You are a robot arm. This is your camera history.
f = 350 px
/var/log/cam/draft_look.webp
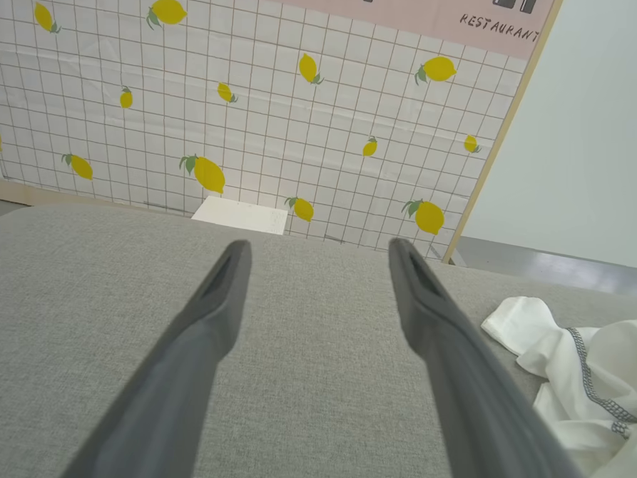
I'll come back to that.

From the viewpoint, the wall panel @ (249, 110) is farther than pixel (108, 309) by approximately 0.52 meters.
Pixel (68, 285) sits 0.28 meters from the camera.
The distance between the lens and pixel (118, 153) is 0.85 meters.
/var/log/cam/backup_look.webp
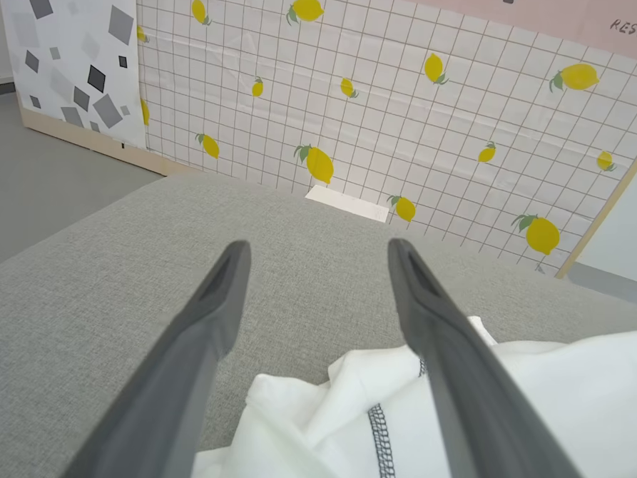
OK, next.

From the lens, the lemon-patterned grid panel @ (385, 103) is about 0.81 meters away.
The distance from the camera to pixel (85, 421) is 0.19 meters.
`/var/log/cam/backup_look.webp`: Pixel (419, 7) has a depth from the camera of 0.70 meters.
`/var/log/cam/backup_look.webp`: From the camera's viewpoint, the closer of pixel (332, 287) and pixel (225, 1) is pixel (332, 287).
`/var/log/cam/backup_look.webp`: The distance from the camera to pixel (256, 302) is 0.28 meters.
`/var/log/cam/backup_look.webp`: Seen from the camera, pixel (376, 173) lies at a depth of 0.90 meters.
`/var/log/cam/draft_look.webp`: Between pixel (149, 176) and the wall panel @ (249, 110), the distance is 0.32 meters.
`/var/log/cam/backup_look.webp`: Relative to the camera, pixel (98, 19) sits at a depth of 0.89 meters.
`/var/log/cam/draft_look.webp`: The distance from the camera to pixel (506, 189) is 1.05 meters.
